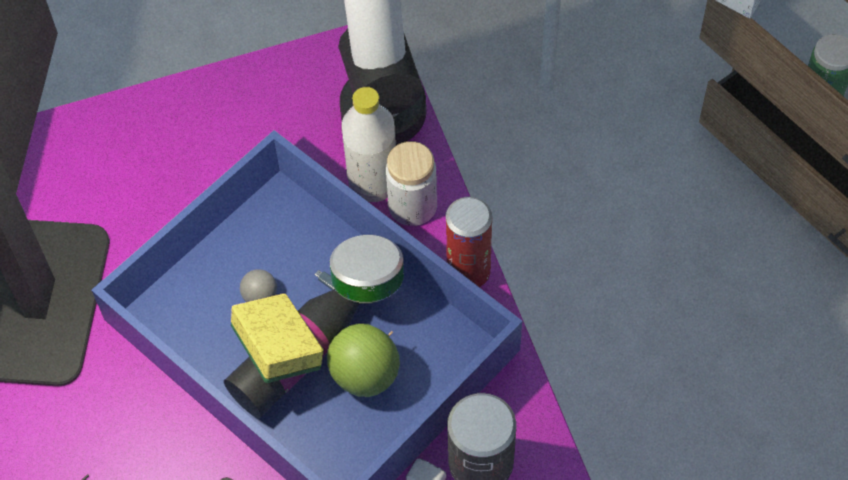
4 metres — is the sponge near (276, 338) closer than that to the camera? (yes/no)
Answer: yes
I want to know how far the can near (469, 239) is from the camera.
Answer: 1.79 metres
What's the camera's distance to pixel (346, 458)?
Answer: 1.78 metres
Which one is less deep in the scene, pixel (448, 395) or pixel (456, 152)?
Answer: pixel (448, 395)
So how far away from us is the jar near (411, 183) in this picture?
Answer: 1.86 metres
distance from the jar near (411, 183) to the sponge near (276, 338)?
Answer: 0.25 metres
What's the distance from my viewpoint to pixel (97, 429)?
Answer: 1.81 metres
